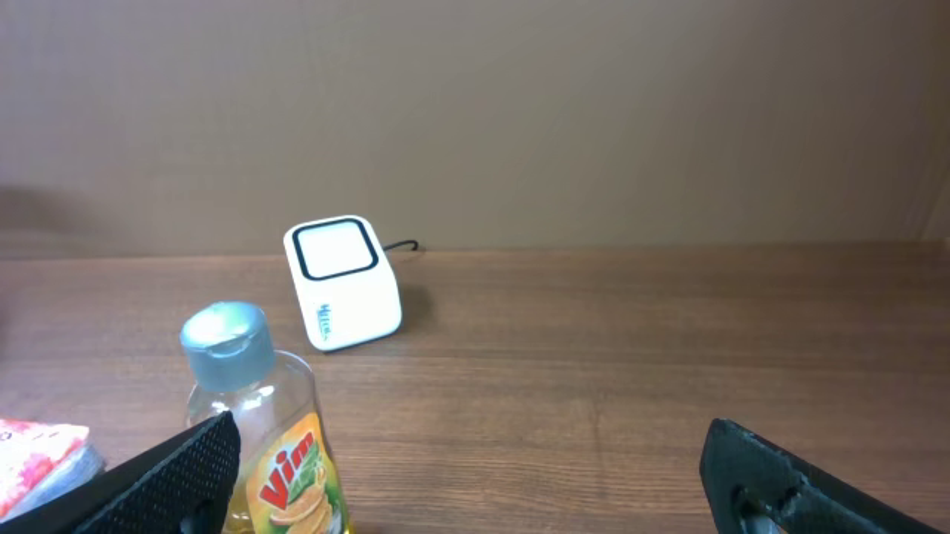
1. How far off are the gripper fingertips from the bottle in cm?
12.8 centimeters
